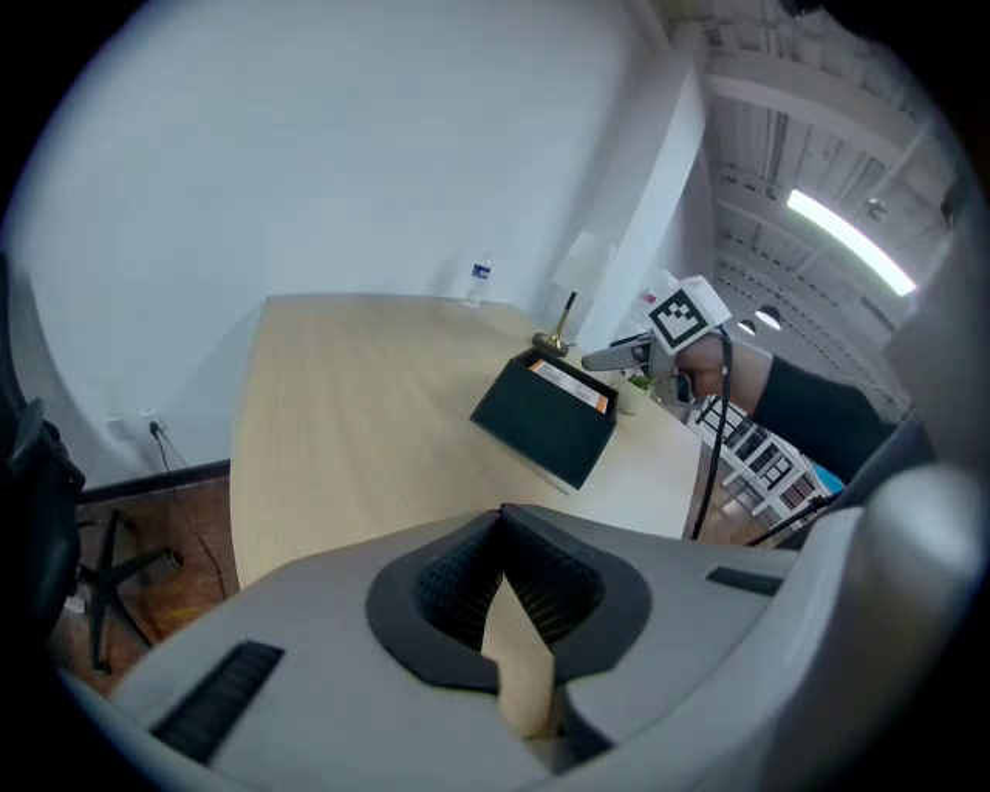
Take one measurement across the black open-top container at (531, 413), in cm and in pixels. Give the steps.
Real size ~ 19.7 cm
Opposite edges: (497, 377), (604, 445)
Apparent size = sqrt((604 - 497)**2 + (445 - 377)**2) = 127 px
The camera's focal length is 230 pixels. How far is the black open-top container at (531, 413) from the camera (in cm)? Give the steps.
Depth = focal length * real size / apparent size = 230 * 19.7 / 127 = 35.7 cm
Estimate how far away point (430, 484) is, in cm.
25.4
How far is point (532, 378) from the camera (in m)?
0.361
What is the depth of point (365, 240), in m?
0.522
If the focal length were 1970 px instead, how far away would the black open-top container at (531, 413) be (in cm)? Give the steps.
Depth = focal length * real size / apparent size = 1970 * 19.7 / 127 = 305.6 cm
